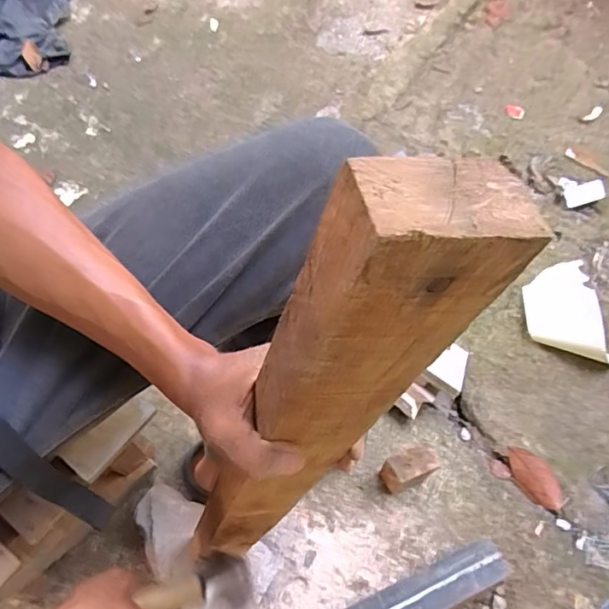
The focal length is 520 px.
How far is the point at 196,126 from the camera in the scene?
1084 mm

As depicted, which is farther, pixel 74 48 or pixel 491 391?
pixel 74 48

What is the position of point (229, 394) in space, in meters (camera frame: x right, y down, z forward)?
(-0.046, 0.054, 0.306)

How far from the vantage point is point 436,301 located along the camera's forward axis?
0.194 meters

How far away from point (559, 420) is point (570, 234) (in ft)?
1.261

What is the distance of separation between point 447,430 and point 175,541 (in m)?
0.467

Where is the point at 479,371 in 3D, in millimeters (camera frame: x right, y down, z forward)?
(284, 116, 917)

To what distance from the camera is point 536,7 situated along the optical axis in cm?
142.6

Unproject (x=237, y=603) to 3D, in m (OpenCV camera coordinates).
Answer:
(-0.058, 0.253, 0.422)

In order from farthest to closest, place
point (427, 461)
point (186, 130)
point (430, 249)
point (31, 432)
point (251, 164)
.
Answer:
1. point (186, 130)
2. point (427, 461)
3. point (251, 164)
4. point (31, 432)
5. point (430, 249)

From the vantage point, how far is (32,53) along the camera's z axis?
1115 mm

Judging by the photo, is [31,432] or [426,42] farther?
[426,42]

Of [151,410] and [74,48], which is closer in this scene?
[151,410]

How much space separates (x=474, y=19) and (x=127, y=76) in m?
0.843

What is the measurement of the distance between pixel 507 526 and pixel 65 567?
635 mm

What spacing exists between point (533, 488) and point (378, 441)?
241 millimetres

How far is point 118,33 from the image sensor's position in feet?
3.926

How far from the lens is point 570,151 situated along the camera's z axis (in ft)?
3.919

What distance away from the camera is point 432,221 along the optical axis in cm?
16.5

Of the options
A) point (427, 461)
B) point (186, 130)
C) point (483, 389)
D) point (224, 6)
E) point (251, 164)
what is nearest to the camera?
point (251, 164)

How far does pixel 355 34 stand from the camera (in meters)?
1.312

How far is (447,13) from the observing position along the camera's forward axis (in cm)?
136.8

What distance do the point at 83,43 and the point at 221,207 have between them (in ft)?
3.402
